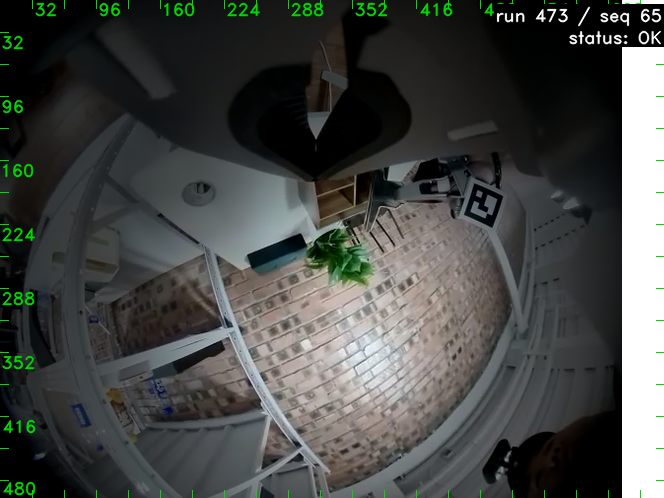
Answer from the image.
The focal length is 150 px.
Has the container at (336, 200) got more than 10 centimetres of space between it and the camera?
Yes
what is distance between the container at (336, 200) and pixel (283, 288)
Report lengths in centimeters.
48.4 centimetres
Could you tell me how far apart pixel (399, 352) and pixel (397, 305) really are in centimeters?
25.6 centimetres
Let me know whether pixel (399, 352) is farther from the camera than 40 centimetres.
Yes
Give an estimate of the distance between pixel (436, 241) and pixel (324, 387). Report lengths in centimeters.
113.0 centimetres
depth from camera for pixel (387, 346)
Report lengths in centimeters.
62.3 centimetres
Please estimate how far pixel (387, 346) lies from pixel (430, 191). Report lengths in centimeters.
75.2 centimetres
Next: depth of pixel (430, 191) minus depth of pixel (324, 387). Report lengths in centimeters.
-33.7 centimetres
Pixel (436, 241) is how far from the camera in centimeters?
87.4 centimetres
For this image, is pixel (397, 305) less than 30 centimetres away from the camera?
No
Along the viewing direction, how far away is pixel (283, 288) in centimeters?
67.2 centimetres
